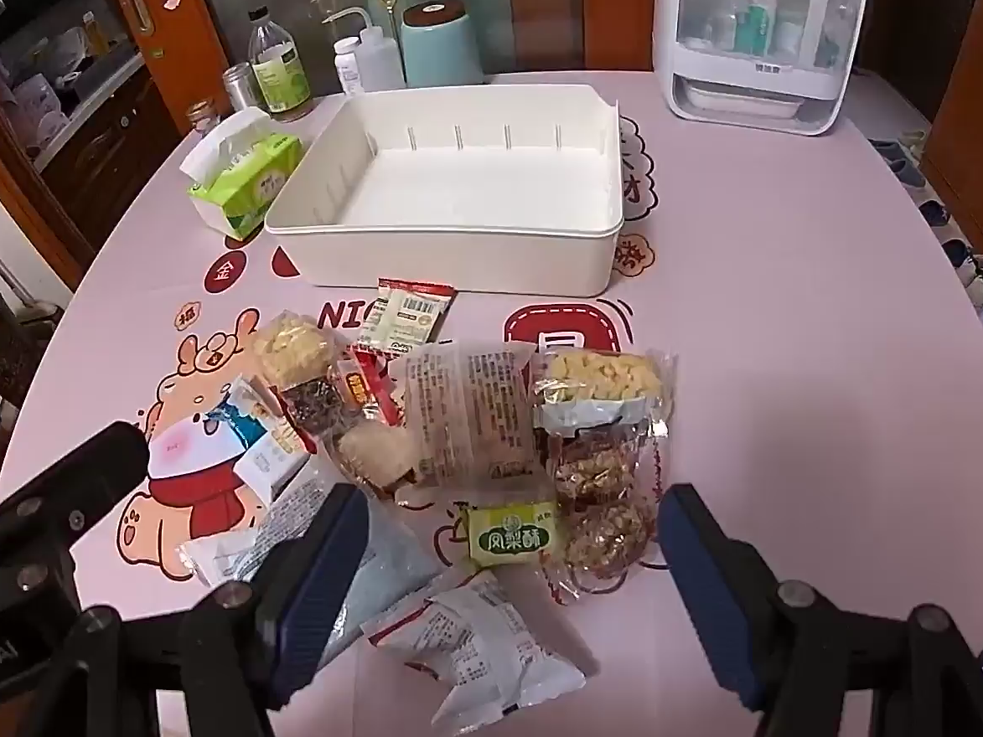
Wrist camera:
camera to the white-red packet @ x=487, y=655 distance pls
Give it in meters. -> The distance between the lens and the white-red packet @ x=487, y=655 is 0.244 m.
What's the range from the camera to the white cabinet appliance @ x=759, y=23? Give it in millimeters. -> The camera sees the white cabinet appliance @ x=759, y=23 at a depth of 477 mm.
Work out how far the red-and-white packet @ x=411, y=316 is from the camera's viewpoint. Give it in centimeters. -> The z-distance from the camera to the red-and-white packet @ x=411, y=316 is 43.5 cm.
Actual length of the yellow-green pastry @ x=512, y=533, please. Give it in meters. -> In real life, the yellow-green pastry @ x=512, y=533 is about 0.060 m long.
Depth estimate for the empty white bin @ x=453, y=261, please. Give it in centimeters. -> The distance between the lens and the empty white bin @ x=453, y=261 is 42.2 cm.
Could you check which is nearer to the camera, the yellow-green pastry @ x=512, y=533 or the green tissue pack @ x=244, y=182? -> Between the yellow-green pastry @ x=512, y=533 and the green tissue pack @ x=244, y=182, the one more in the foreground is the yellow-green pastry.
